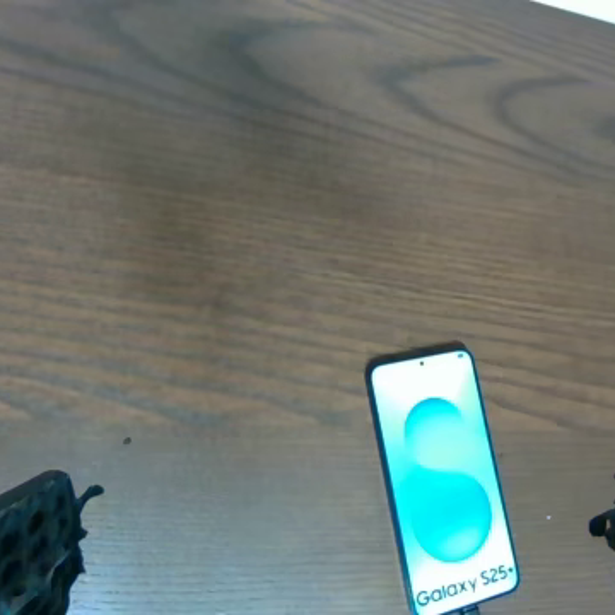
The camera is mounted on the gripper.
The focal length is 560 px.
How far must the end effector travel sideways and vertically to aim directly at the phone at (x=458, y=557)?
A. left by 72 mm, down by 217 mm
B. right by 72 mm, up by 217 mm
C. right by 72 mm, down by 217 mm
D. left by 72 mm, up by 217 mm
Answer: C
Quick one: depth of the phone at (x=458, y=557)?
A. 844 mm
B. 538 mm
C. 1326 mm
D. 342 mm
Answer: D
